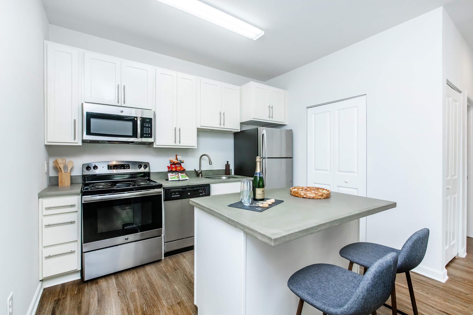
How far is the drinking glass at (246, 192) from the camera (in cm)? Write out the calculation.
Edge pixels: (246, 178), (246, 205)
True size ≈ 17.7 cm
Apparent size = 205 − 178 = 27 px
Focal length ≈ 220 px
Depth = focal length × true size ÷ apparent size = 220 × 17.7 ÷ 27 = 144.2 cm
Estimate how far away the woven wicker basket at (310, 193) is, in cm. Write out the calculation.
Edge pixels: (289, 191), (330, 193)
True size ≈ 32.9 cm
Apparent size = √((330 − 289)² + (193 − 191)²) = 41 px
Depth = focal length × true size ÷ apparent size = 220 × 32.9 ÷ 41 = 176.5 cm
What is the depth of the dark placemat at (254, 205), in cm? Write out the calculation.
Edge pixels: (228, 205), (282, 202)
True size ≈ 35.3 cm
Apparent size = √((282 − 228)² + (205 − 202)²) = 54 px
Depth = focal length × true size ÷ apparent size = 220 × 35.3 ÷ 54 = 143.8 cm
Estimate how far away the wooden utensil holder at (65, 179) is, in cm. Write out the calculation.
Edge pixels: (64, 172), (64, 185)
True size ≈ 15.4 cm
Apparent size = 185 − 172 = 13 px
Depth = focal length × true size ÷ apparent size = 220 × 15.4 ÷ 13 = 260.6 cm
